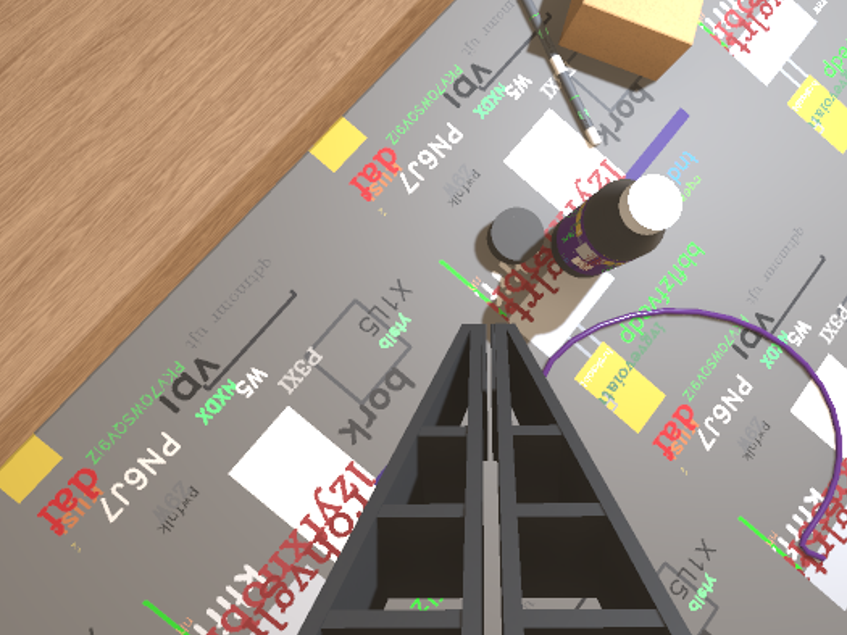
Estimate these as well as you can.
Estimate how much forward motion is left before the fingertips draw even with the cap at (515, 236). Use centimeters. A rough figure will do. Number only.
30
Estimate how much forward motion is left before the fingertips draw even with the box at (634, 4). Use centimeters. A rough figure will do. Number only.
37
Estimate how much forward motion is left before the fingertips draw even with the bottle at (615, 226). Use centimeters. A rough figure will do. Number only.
23
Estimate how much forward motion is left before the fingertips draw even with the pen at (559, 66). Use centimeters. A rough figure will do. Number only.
39
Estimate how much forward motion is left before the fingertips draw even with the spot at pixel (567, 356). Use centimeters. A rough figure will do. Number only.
27
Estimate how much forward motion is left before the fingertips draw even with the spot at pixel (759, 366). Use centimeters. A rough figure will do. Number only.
28
